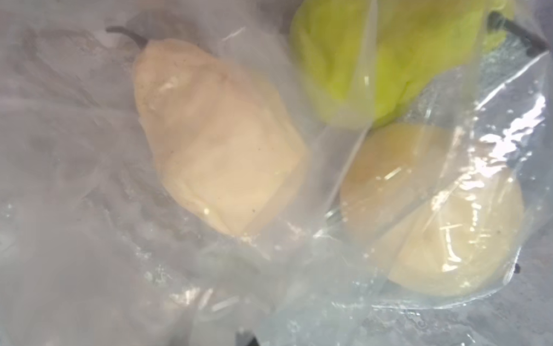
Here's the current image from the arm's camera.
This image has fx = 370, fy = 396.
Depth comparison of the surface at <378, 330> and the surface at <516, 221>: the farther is the surface at <378, 330>.
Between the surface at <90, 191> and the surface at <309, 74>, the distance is 12.5 cm.
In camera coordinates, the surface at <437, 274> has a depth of 17.8 cm.
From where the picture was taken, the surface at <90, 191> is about 18.4 cm away.
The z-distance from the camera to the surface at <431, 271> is 17.7 cm.
